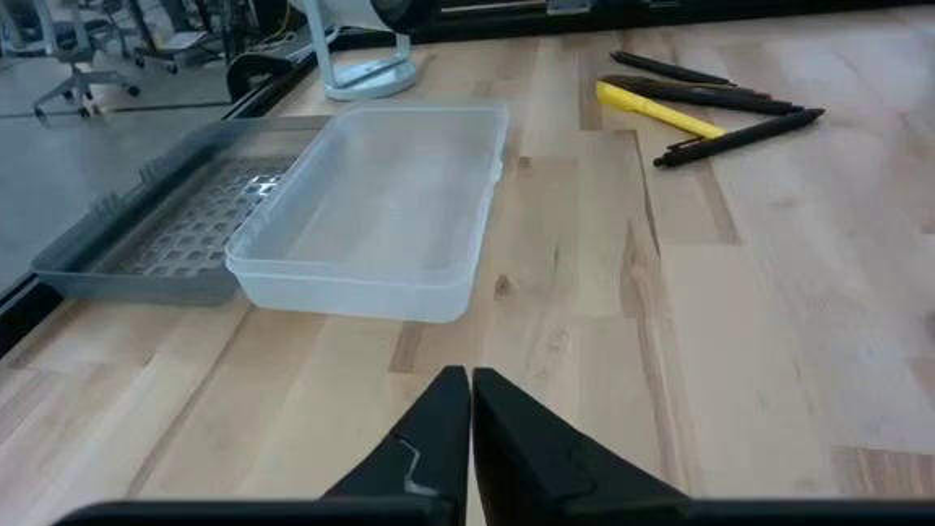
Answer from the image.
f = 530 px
How far does the hand have to reach forward to get level with the dark pen at x=680, y=155? 20.2 cm
Gripper needs to face the dark pen at x=680, y=155. What's the shift across and up/down? right 13.3 cm / up 3.1 cm
